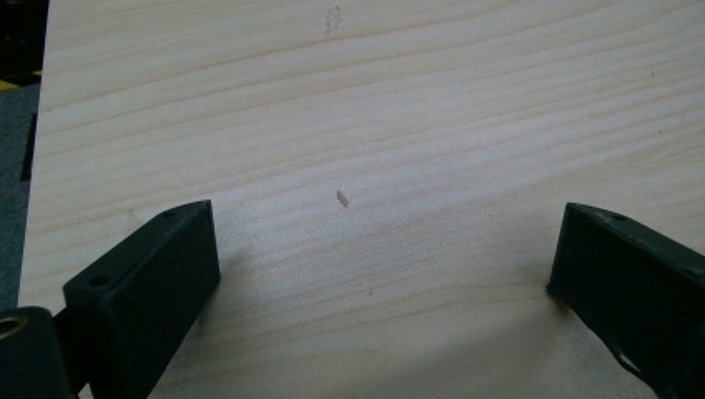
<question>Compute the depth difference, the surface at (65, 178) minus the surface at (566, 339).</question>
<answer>2.2 cm</answer>
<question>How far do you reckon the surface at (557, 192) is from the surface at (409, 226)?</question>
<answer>4.7 cm</answer>
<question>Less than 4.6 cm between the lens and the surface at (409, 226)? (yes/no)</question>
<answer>no</answer>
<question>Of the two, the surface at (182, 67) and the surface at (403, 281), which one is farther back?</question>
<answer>the surface at (182, 67)</answer>
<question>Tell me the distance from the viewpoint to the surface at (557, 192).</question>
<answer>10.9 cm</answer>
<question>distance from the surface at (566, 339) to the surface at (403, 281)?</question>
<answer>4.3 cm</answer>
